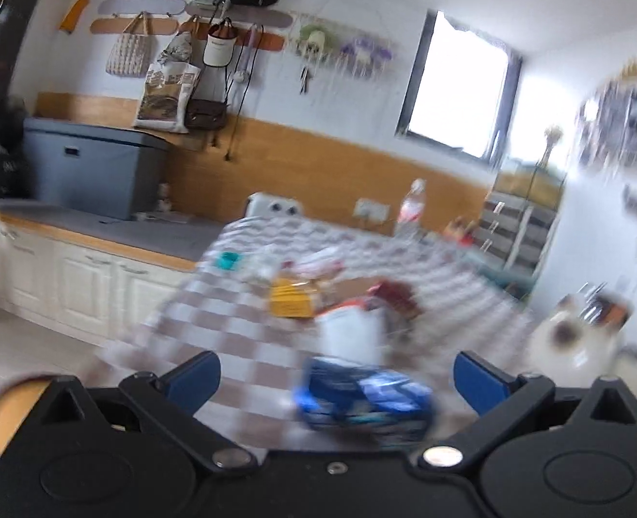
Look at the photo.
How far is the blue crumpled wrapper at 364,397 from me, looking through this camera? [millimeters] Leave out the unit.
222
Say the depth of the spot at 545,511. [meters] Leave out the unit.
0.04
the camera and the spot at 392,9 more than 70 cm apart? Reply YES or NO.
YES
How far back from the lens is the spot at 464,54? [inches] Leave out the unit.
66
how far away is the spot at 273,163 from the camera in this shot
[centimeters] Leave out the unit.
170
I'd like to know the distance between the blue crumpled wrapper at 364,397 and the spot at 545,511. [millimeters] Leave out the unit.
194
